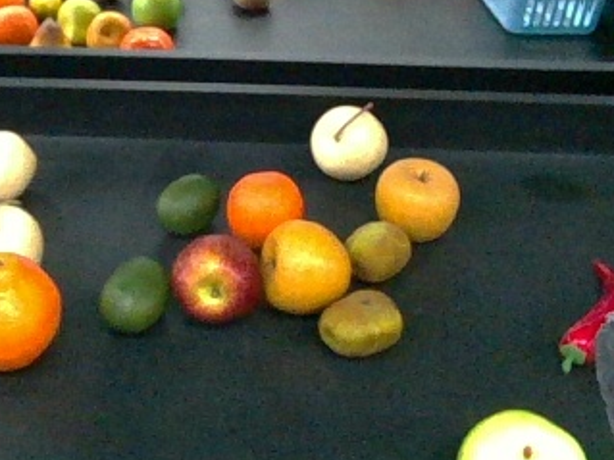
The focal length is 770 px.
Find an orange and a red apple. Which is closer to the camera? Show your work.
Orange: at (264, 206), depth ≈ 76.8 cm
Red apple: at (216, 278), depth ≈ 69.0 cm
Compare the depths: 69.0 < 76.8
Closer: red apple
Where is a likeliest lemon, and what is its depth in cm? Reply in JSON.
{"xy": [307, 264], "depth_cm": 68.6}
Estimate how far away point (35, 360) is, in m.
0.661
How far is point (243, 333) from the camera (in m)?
0.689
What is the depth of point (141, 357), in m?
0.667
